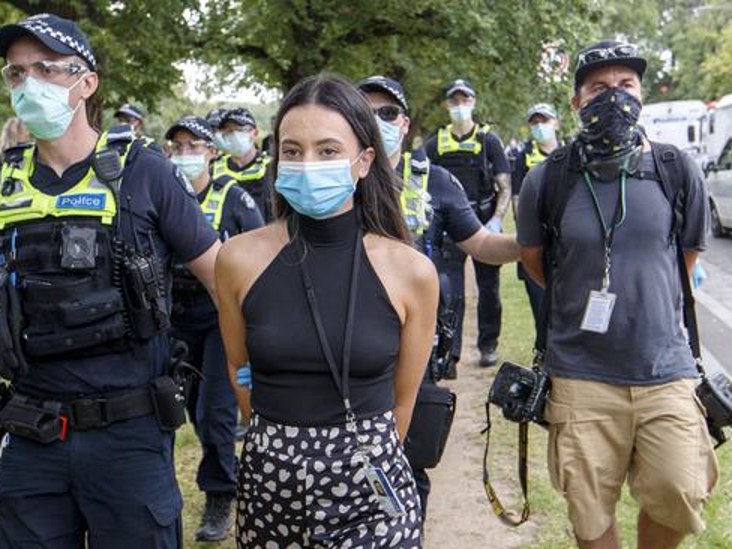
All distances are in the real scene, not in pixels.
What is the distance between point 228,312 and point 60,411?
56 cm

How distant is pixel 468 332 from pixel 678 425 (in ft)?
21.6

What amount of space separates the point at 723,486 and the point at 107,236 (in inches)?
157

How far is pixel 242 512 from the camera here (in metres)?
2.58

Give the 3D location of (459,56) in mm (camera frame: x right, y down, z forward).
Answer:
(1300, -3029, 13357)

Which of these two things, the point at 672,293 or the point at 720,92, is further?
the point at 720,92

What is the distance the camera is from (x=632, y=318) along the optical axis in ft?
11.2

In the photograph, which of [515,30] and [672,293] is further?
[515,30]

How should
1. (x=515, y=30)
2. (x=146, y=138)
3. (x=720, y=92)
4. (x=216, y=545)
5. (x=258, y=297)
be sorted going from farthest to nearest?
1. (x=720, y=92)
2. (x=515, y=30)
3. (x=216, y=545)
4. (x=146, y=138)
5. (x=258, y=297)

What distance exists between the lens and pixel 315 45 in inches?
526

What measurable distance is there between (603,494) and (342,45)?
11.0 m

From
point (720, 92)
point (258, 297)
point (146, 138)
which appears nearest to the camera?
point (258, 297)

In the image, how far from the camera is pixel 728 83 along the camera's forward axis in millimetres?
45701

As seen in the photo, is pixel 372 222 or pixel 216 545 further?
pixel 216 545

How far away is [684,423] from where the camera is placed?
3.44 metres

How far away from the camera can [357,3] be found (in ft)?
42.9

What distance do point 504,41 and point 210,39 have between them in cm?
426

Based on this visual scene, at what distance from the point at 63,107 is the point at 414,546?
1.67m

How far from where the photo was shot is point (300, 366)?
2.46 metres

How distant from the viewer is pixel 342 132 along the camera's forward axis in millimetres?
2595

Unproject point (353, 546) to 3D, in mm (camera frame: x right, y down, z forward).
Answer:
(-32, 682, 2406)

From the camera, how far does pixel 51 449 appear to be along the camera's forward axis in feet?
9.00

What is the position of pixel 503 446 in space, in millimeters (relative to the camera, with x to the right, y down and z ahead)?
(879, 1100, 6172)
